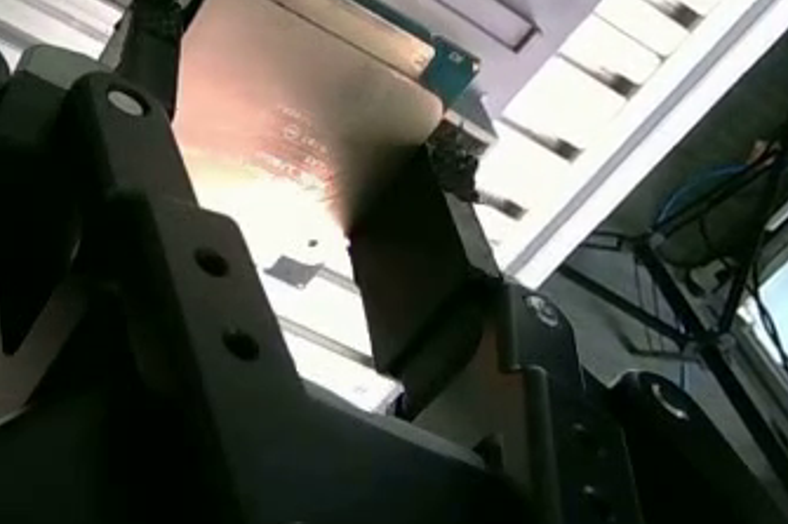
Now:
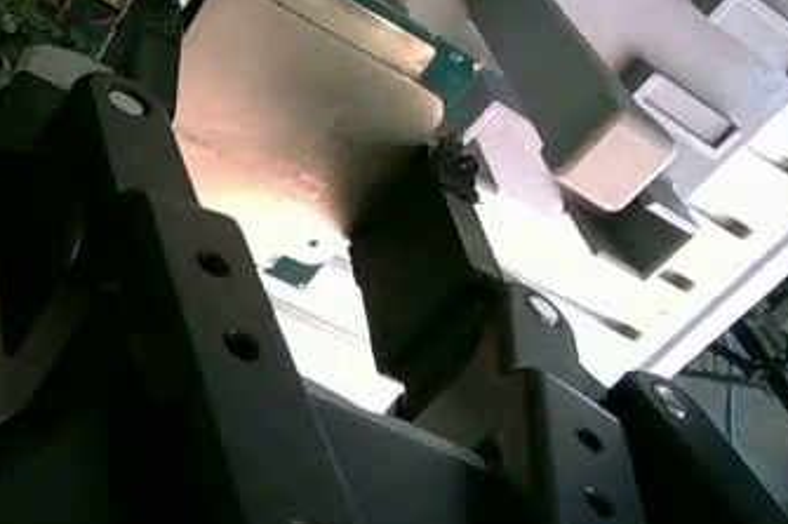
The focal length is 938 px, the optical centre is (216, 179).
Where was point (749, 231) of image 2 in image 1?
[576, 152]
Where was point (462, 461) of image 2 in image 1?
on the gripper
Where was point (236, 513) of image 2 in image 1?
on the gripper
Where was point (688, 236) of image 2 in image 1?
[485, 145]
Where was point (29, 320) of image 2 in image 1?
on the gripper
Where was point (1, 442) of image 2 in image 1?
on the gripper
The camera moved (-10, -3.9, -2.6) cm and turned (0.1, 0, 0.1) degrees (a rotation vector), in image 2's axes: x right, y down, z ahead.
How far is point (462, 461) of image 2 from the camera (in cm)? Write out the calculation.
In image 1: it moves with the camera, so can't triangulate
Depth ≈ 8.9 cm
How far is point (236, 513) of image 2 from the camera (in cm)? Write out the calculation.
In image 1: it moves with the camera, so can't triangulate
Depth ≈ 6.3 cm
